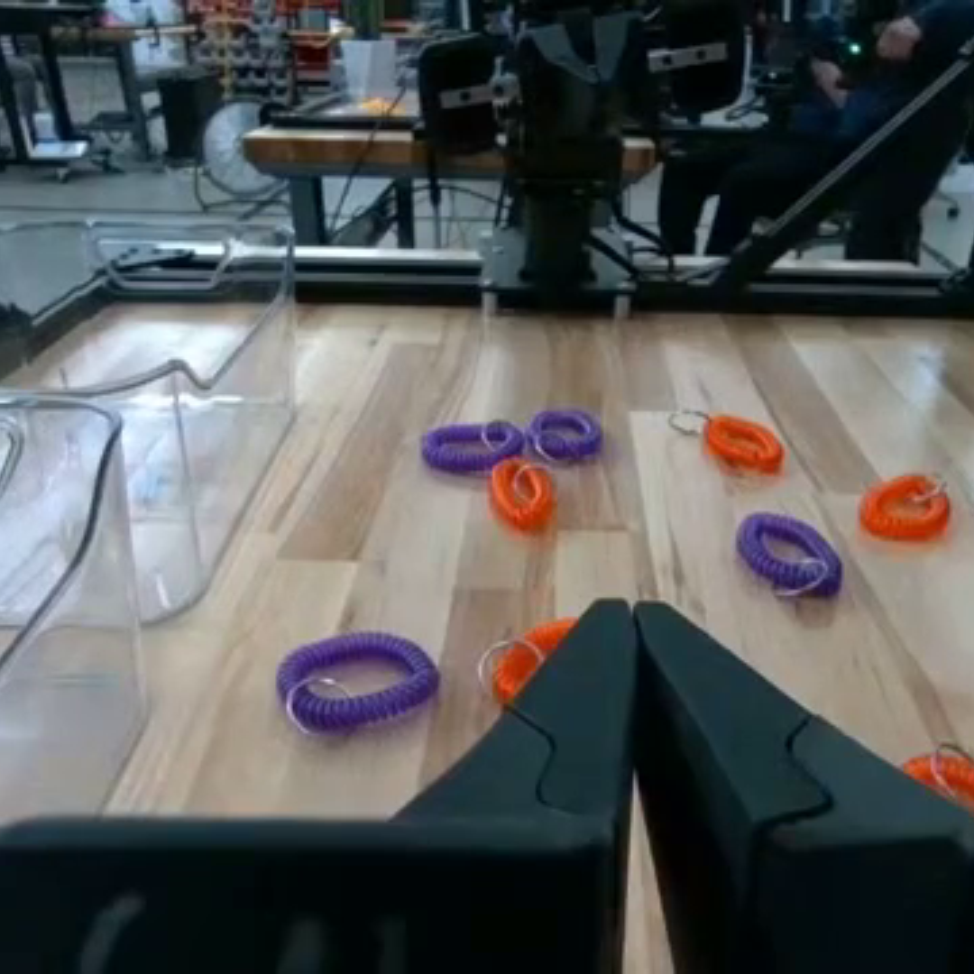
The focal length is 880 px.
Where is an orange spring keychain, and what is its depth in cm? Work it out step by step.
Position in the image: (902, 509)
Opposite edges: (861, 507), (948, 507)
Size in pixels = 948 - 861 = 87 px
True size ≈ 4.2 cm
Distance from the camera = focal length * true size / size in pixels = 880 * 4.2 / 87 = 42.5 cm
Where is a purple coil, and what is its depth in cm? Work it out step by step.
Position in the image: (331, 715)
Opposite edges: (282, 698), (432, 661)
Size in pixels = sqrt((432 - 282)^2 + (698 - 661)^2) = 154 px
True size ≈ 5.3 cm
Distance from the camera = focal length * true size / size in pixels = 880 * 5.3 / 154 = 30.3 cm
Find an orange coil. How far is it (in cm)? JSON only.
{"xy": [523, 509], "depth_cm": 41.5}
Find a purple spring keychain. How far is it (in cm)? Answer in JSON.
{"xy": [807, 577], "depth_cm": 37.4}
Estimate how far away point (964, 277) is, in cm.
70.1
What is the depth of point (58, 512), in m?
0.304
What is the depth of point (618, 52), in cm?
48.0
